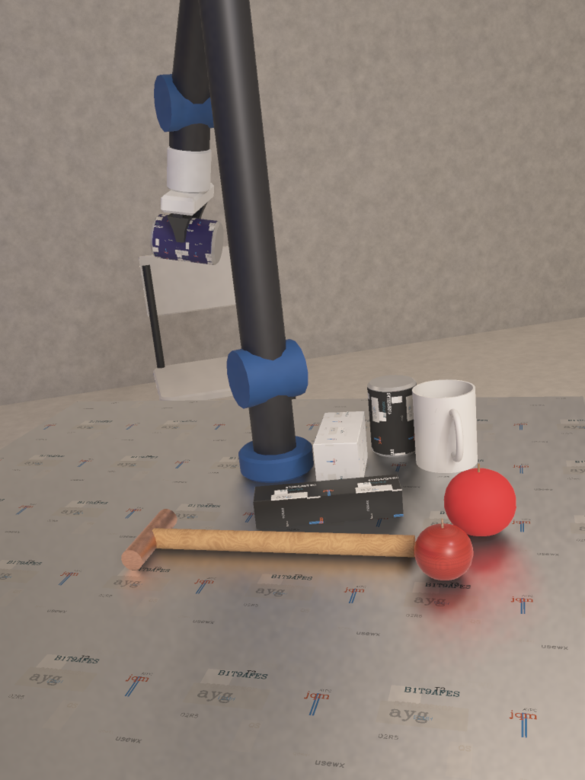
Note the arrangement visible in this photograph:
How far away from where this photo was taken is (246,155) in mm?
1040

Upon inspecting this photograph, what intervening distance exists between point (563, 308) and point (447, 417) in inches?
157.91

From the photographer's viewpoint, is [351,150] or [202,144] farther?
[351,150]

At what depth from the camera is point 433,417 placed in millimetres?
1104

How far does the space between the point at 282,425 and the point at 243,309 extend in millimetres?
177

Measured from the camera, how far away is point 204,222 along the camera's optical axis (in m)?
1.32

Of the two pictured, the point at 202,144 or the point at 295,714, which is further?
the point at 202,144

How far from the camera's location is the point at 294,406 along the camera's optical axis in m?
1.48

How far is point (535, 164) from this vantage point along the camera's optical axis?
452.9 centimetres

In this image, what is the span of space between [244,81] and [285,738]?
2.543 ft

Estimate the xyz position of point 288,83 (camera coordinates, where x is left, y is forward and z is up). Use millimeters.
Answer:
(22, 4113, 1587)

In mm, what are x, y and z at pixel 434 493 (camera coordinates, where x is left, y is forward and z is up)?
(-190, 1063, -138)

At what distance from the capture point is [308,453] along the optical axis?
1164mm

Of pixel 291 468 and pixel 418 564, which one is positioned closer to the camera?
pixel 418 564

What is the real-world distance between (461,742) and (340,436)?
521 mm

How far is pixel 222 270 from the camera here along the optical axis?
2754 millimetres

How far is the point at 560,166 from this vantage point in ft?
14.97
